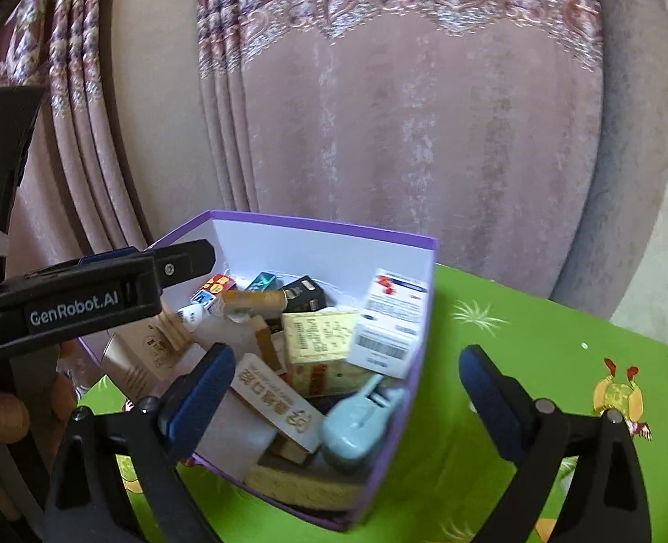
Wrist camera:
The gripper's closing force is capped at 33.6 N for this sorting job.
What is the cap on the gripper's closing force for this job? The gripper's closing force is capped at 33.6 N.
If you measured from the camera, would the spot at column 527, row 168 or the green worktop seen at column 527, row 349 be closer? green worktop seen at column 527, row 349
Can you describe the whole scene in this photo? A purple-edged box filled with small cartons and other items sits on a bright green patterned surface. Dark gripper jaws reach in from the bottom of the view, and a black arm marked GenRobot.AI is on the left. Pinkish patterned fabric hangs in the background.
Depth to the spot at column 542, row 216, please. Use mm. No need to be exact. 461
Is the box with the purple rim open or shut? Open
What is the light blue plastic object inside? The box with the purple rim
